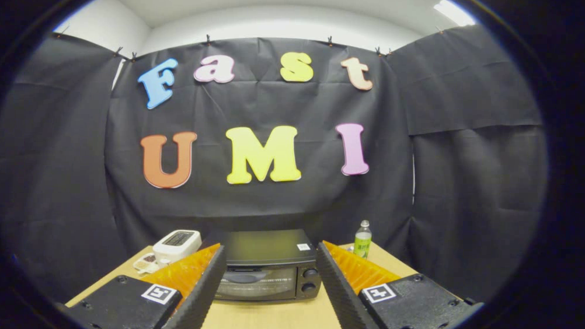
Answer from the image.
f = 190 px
Q1. Along the viewing direction, how far away is the spot at column 265, row 104 (cm)? Number only.
A1. 97.0

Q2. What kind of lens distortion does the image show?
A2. Wide fisheye distortion with dark corners

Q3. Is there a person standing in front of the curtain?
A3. No, there is no person in view.

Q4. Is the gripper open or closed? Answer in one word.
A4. Open

Q5. Estimate how far from the lens the green bottle at column 363, row 240 is. I need it in cm. Number only.
A5. 59.3

